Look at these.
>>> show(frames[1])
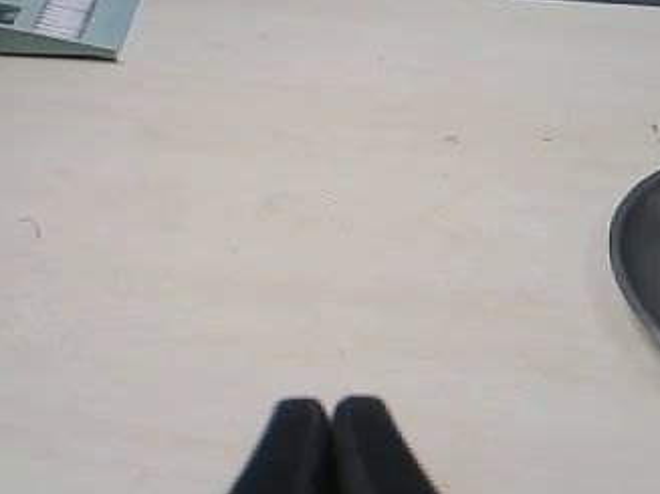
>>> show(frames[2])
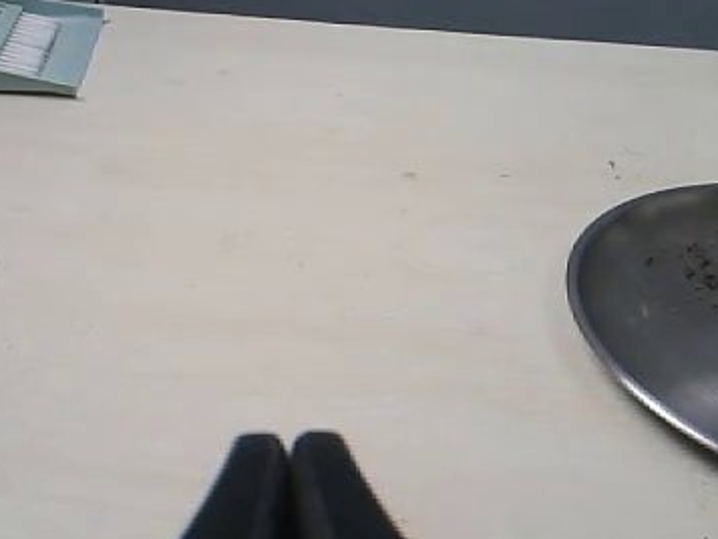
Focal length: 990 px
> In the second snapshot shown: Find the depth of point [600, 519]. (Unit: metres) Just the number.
0.344
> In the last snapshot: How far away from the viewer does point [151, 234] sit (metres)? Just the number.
0.465
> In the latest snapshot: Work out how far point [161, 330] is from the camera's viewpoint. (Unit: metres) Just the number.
0.408
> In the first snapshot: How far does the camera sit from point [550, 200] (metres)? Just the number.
0.474
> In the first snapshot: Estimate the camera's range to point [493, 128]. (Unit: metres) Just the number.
0.530
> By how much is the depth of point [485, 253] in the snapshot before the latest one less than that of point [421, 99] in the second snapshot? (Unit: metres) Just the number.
0.159
